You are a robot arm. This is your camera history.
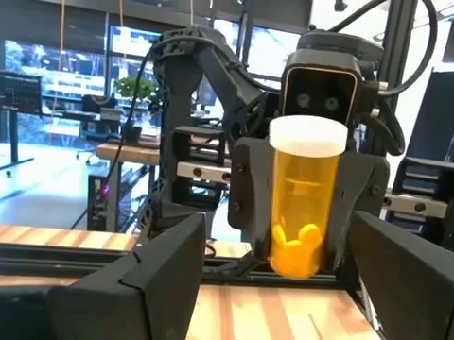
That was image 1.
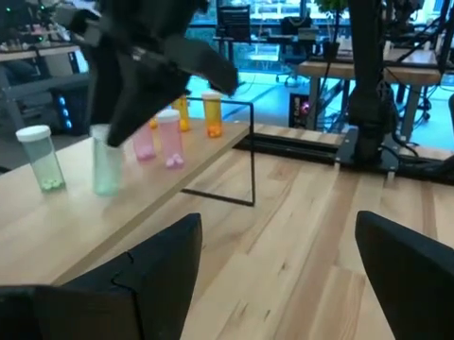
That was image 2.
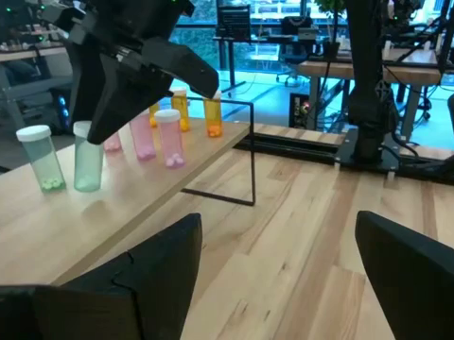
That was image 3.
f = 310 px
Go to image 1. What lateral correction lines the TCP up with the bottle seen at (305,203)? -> 1.0 centimetres to the right
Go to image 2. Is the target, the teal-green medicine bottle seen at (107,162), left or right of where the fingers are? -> left
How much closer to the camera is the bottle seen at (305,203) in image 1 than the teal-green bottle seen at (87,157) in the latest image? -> 15.8 centimetres
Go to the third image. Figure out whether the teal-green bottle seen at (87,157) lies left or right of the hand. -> left
